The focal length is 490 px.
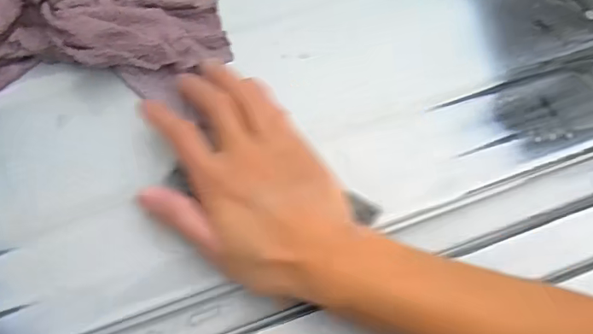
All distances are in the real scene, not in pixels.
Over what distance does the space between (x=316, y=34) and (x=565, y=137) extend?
0.198 m

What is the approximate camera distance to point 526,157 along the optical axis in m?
0.383

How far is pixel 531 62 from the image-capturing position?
41.4cm

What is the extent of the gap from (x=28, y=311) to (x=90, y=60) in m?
0.172

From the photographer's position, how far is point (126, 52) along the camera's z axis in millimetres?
340

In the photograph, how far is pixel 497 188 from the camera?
14.56 inches

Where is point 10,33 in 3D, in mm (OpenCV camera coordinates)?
(-201, -94, 327)

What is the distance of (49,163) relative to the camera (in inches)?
12.67

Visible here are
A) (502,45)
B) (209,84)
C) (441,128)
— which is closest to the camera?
(209,84)

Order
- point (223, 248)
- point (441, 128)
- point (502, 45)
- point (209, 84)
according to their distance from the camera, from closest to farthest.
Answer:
1. point (223, 248)
2. point (209, 84)
3. point (441, 128)
4. point (502, 45)

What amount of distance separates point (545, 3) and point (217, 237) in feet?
1.135

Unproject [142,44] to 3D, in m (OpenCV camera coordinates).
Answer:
(-0.111, -0.087, 0.345)

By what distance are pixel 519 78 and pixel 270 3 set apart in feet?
0.654

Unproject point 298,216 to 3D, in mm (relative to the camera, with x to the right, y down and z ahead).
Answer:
(0, 29, 293)

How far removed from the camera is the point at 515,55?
415 mm

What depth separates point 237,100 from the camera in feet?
1.058

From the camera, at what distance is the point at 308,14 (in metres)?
0.407

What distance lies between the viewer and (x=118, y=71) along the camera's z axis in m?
0.357

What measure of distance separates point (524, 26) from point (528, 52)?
0.026m

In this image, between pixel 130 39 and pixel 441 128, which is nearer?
pixel 130 39

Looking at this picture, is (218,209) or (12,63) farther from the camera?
(12,63)

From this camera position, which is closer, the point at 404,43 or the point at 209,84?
the point at 209,84

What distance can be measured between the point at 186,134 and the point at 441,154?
7.07 inches
